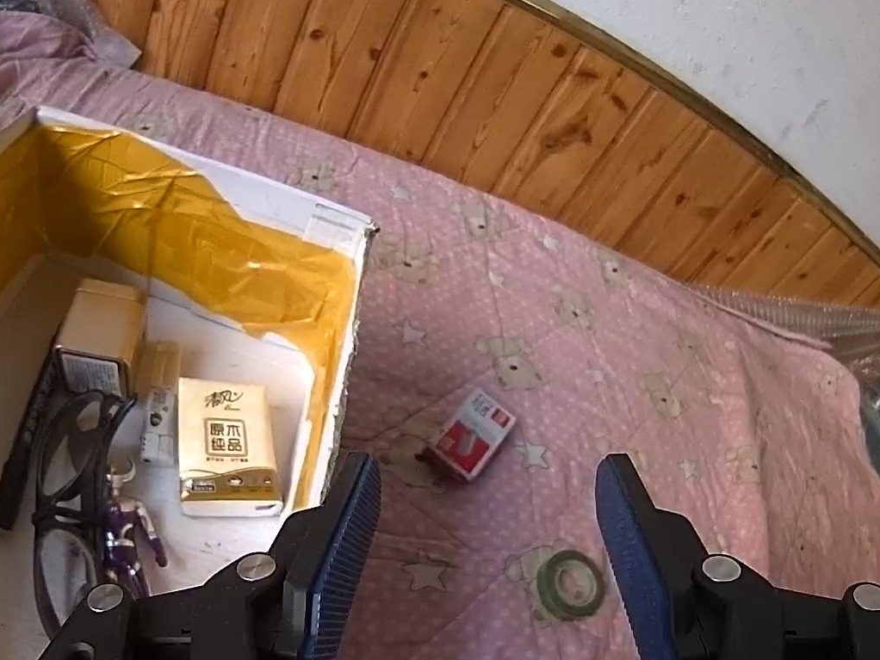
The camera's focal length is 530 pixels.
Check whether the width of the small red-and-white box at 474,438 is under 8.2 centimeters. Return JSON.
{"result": true}
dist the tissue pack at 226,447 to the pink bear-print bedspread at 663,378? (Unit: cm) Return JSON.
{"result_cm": 43.3}
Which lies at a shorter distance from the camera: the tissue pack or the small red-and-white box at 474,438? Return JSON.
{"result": "tissue pack"}
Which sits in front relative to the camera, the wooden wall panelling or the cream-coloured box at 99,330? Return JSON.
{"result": "cream-coloured box"}
